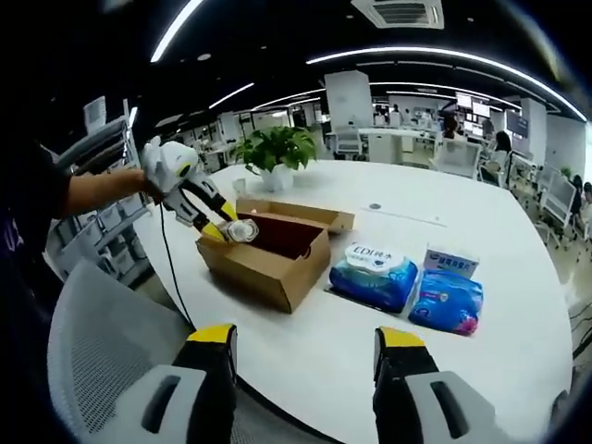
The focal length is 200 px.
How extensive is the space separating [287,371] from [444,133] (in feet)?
7.711

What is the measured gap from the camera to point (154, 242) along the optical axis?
0.693 meters

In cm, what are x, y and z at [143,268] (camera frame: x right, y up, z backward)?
(-190.1, -36.4, -168.2)

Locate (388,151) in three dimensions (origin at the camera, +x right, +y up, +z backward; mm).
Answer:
(1338, 1417, -2788)

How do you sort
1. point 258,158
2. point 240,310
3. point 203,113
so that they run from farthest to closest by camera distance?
point 203,113 > point 258,158 > point 240,310

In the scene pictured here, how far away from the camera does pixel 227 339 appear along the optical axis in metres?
0.086

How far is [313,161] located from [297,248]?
1.028 m

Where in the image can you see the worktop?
(499, 231)

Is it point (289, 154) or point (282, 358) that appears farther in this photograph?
point (289, 154)

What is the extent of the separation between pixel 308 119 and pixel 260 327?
6339 millimetres

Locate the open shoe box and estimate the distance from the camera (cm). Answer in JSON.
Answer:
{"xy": [269, 250], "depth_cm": 50.4}

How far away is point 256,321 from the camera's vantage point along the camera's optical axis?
1.087 ft

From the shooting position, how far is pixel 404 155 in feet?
13.481

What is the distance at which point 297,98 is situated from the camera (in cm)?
496.5

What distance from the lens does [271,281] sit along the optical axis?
0.998 feet

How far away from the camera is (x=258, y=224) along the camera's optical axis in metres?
0.499

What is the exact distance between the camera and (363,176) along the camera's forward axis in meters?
0.894

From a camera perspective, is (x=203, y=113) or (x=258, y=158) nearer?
(x=258, y=158)

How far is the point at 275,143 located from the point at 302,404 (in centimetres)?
81.6
